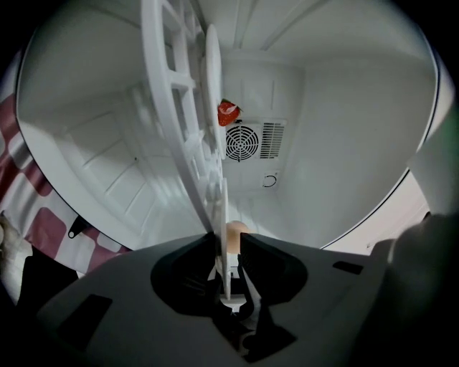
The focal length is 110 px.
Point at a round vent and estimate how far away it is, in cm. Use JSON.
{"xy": [241, 137], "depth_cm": 21.3}
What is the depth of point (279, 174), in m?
0.290
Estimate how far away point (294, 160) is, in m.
0.232
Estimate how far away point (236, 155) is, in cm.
24.3
